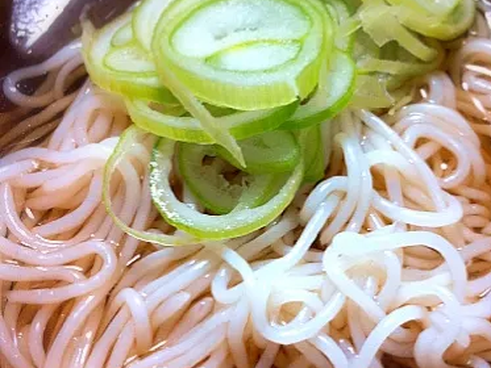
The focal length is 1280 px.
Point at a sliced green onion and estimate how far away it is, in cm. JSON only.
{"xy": [242, 44], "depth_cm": 18.3}
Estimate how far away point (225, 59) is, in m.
0.181
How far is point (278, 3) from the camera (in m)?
0.188
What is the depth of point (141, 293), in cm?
18.3
